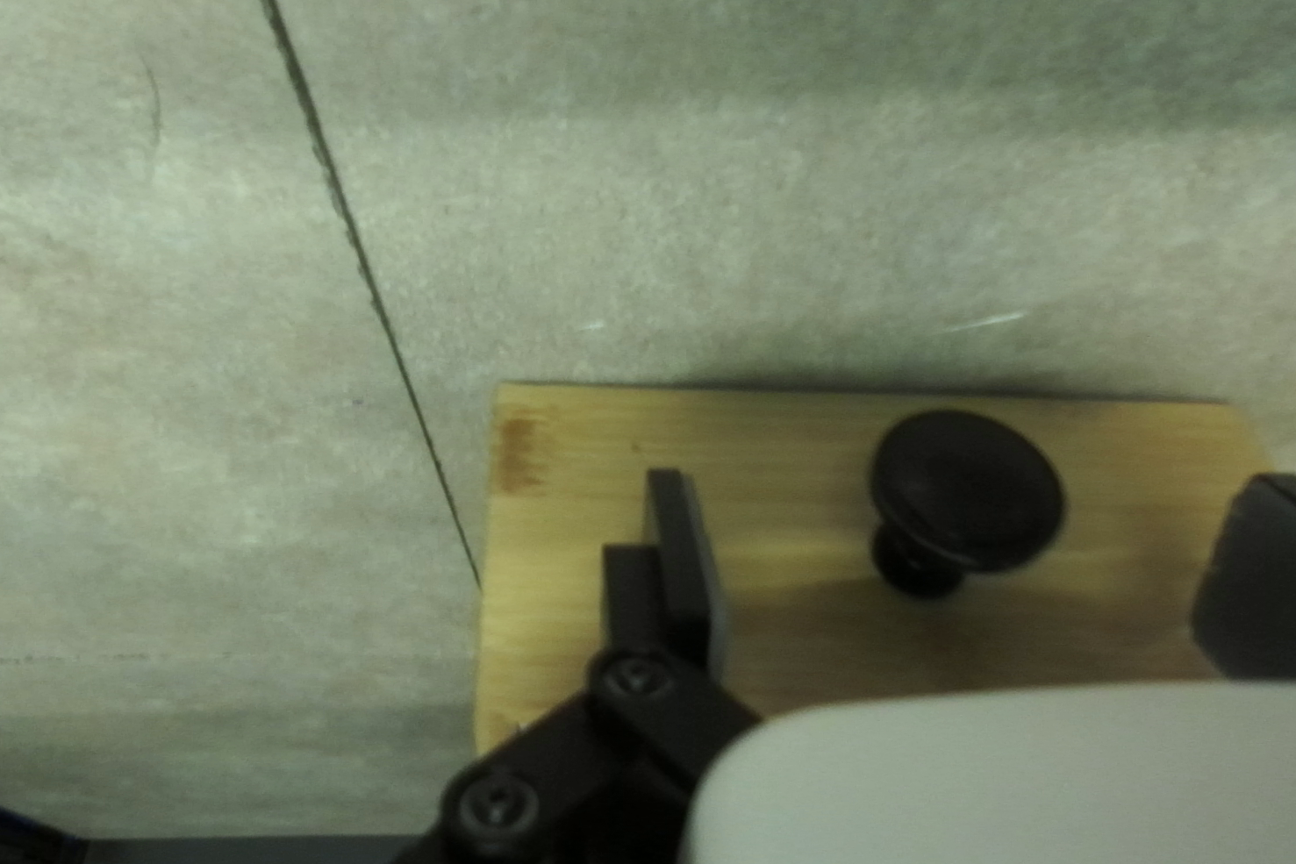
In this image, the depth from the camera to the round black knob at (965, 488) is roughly 152 millimeters.
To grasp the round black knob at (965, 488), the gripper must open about 29 millimeters.
